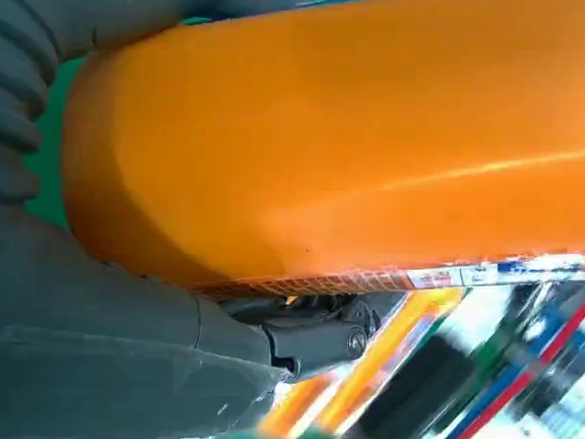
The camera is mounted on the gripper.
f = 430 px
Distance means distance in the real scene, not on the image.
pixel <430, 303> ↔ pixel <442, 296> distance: 1.8 cm.
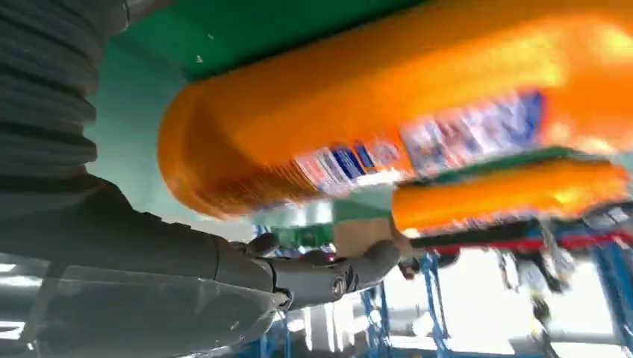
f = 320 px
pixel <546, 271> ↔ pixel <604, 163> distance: 324.4 cm.
